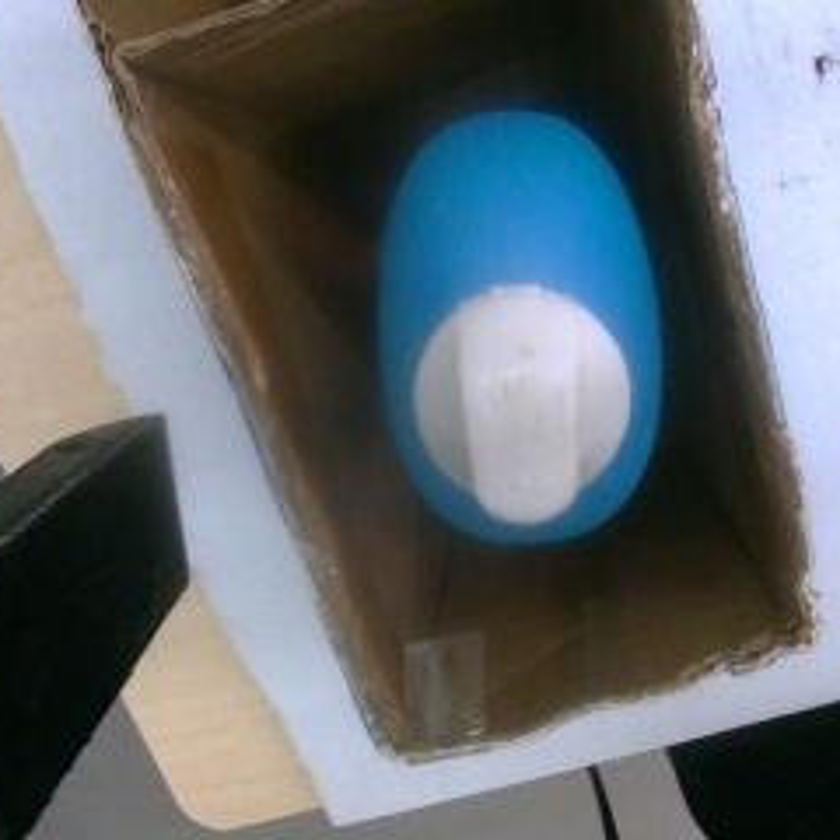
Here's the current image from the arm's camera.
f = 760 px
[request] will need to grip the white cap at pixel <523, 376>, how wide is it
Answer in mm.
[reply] The real-world width of the white cap at pixel <523, 376> is close to 31 mm.
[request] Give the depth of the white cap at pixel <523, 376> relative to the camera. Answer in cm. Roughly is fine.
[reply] The distance between the lens and the white cap at pixel <523, 376> is 11 cm.
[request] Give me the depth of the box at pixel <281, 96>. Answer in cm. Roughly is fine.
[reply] From the viewpoint of this photo, the box at pixel <281, 96> is 19 cm away.
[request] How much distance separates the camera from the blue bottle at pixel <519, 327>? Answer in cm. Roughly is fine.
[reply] The blue bottle at pixel <519, 327> lies at roughly 11 cm from the camera.
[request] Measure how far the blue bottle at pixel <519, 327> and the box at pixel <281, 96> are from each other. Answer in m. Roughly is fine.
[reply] The distance from the blue bottle at pixel <519, 327> to the box at pixel <281, 96> is 0.12 m.
